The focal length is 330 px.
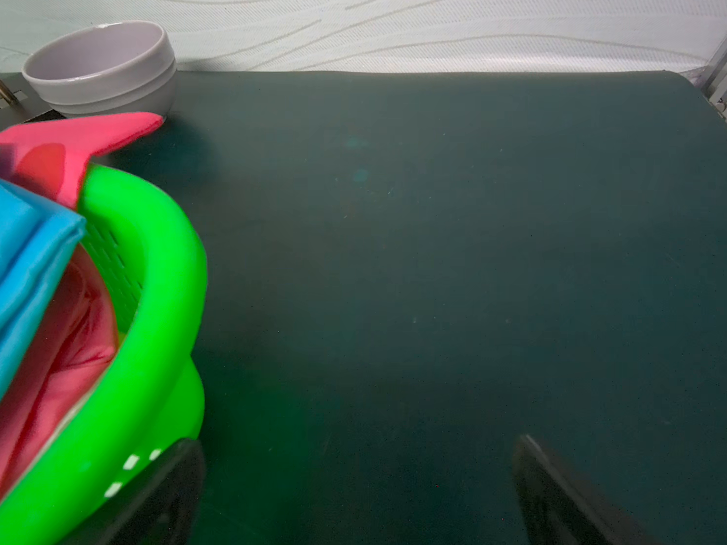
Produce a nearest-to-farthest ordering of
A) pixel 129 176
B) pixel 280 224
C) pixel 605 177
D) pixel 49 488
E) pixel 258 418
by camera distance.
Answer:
1. pixel 49 488
2. pixel 129 176
3. pixel 258 418
4. pixel 280 224
5. pixel 605 177

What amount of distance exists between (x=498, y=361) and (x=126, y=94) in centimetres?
36.9

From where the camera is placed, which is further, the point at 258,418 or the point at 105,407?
the point at 258,418

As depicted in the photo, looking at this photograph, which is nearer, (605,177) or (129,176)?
(129,176)

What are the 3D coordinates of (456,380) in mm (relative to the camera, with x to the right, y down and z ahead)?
(48, 53, 177)

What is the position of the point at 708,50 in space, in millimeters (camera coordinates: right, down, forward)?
(350, -211, 358)

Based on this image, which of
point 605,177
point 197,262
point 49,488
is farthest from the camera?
point 605,177

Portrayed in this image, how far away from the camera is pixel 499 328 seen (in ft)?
0.638

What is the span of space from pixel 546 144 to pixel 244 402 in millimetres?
314

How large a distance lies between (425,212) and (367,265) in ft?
0.213

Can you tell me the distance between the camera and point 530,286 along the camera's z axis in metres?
0.212

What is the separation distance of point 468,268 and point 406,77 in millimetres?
278

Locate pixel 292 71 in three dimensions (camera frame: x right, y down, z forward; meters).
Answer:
(-0.091, -0.239, 0.418)

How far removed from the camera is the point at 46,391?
0.363 ft

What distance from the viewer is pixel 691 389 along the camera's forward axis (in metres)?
0.178

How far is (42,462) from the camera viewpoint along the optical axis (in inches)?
2.35

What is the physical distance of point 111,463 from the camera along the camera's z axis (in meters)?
0.064

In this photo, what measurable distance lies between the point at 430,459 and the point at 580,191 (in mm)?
225

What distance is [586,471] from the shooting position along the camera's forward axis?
0.504 ft

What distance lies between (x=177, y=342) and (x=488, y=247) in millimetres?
203

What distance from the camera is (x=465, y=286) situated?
211 millimetres

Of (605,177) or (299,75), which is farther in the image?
(299,75)

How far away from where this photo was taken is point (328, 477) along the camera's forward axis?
0.490 ft
